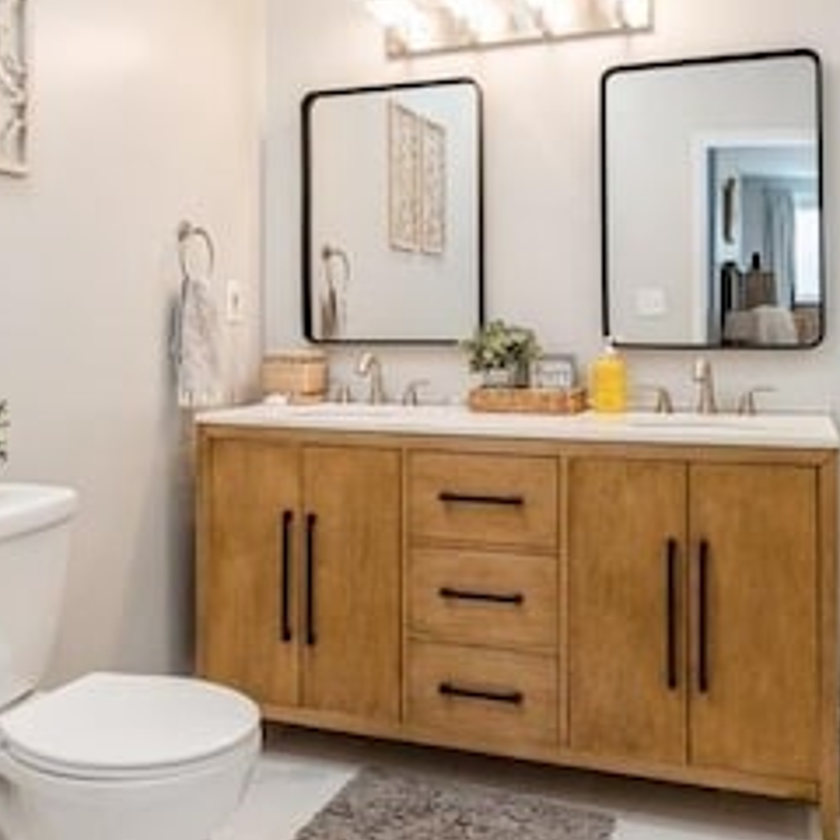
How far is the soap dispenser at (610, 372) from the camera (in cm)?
263.7
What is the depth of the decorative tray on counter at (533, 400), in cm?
258.6
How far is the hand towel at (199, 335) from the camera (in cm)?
261.1
